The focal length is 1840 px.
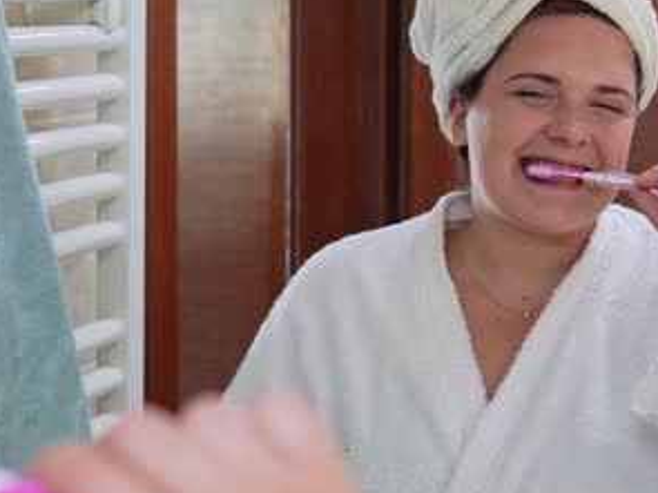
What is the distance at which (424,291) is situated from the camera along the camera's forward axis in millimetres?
1151

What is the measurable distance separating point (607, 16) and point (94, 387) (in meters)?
0.45

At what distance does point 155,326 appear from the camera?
1265mm

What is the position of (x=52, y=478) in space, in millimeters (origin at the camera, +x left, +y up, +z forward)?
(95, -80, 628)

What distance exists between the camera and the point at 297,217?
1.18 metres

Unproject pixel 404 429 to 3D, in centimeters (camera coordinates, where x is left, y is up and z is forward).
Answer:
(-5, -11, 115)

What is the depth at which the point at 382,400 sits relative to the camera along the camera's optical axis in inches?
45.6

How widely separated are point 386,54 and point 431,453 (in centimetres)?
25

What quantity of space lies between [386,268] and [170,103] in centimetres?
20

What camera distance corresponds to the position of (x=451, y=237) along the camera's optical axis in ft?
3.76

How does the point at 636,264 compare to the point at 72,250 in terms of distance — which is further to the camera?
the point at 72,250

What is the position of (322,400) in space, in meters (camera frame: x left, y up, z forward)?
(0.00, -0.10, 1.18)

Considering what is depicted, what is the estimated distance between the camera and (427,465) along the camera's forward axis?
3.76 ft

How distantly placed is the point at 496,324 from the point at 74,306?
33cm

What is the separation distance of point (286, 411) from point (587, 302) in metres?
0.50

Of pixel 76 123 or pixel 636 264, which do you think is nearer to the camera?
pixel 636 264

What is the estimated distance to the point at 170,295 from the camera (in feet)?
4.13

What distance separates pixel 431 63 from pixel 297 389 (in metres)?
0.23

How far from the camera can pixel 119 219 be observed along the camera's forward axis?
1291 mm

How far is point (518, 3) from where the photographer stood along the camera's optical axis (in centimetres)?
111
